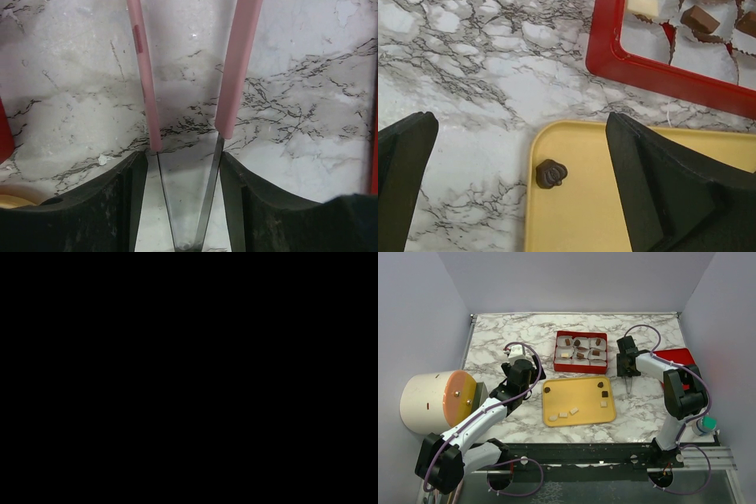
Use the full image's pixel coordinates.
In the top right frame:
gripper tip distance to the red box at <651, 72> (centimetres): 17.5
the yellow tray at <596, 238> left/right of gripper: right
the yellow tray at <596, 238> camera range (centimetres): 28.1
